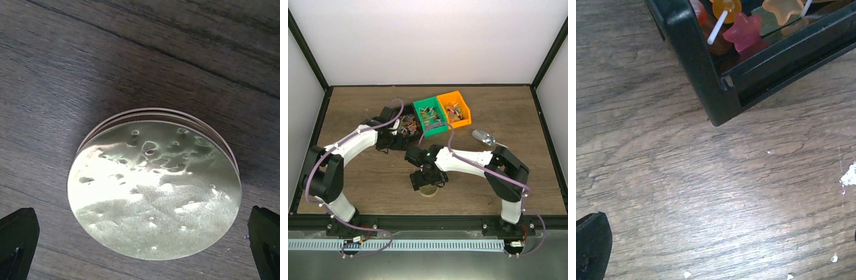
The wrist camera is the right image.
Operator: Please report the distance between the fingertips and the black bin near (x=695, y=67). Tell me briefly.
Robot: Approximately 5.7 centimetres.
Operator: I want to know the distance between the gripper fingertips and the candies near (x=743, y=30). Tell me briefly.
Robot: approx 9.7 centimetres
